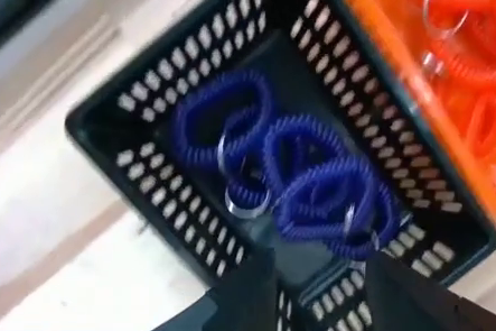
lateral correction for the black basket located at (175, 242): left
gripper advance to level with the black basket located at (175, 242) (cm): 3.3
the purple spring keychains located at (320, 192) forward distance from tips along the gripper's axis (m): 0.069
